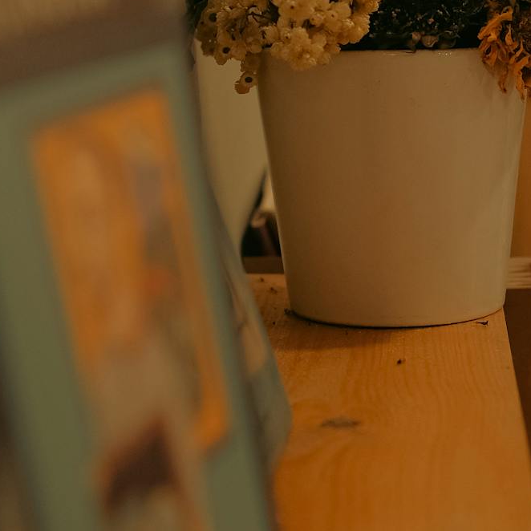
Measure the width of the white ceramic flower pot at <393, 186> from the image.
approximately 0.128 metres
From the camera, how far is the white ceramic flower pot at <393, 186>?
approximately 0.993 metres
